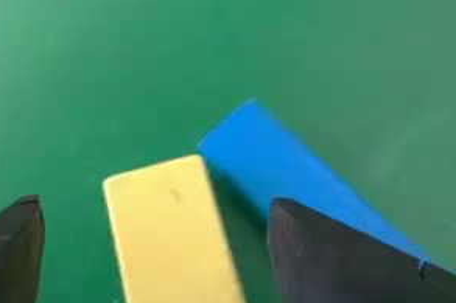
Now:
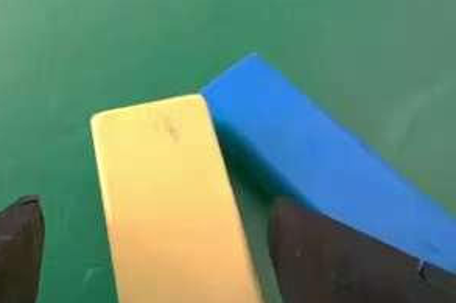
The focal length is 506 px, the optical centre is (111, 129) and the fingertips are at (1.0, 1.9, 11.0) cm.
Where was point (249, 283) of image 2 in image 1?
out of view
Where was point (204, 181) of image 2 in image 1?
[203, 238]
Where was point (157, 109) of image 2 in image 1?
[160, 171]
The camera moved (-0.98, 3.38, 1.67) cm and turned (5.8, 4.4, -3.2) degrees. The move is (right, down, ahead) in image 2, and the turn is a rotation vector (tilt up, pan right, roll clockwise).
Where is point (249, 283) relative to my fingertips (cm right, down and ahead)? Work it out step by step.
In image 1: out of view, so can't triangulate
Estimated depth ≈ 10.4 cm
Right of the camera = (x − centre x) × depth / focal length = (249 − 111) × 10.4 / 506 = 2.8 cm
Down from the camera = (y − centre y) × depth / focal length = (283 − 129) × 10.4 / 506 = 3.2 cm
From the fingertips = (right, down, depth) − fingertips = (2.8, 3.2, 10.4) − (1.0, 1.9, 11.0) = (1.8, 1.3, -0.6) cm
Between the fingers? maybe
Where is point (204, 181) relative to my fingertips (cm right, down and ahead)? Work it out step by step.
In image 1: (203, 238)
Lens distortion: small
Without the rotation = (203, 238) rotated by (-5.8, -4.4, 3.2) degrees = (158, 296)
Shift in y = 296 − 181 = 115 px
Pixels from centre = 296 − 129 = 167 px
Depth = (focal length × move down − pixels from centre × move ahead) / shift = (506 × 3.38 − 167 × 1.67) / 115 = (1710.28 − 278.89) / 115 = 1431.39 / 115 = 12.4 cm
Right of the camera = (x − centre x) × depth / focal length = (204 − 111) × 12.4 / 506 = 2.3 cm
Down from the camera = (y − centre y) × depth / focal length = (181 − 129) × 12.4 / 506 = 1.3 cm
From the fingertips = (right, down, depth) − fingertips = (2.3, 1.3, 12.4) − (1.0, 1.9, 11.0) = (1.3, -0.6, 1.4) cm
Between the fingers? no
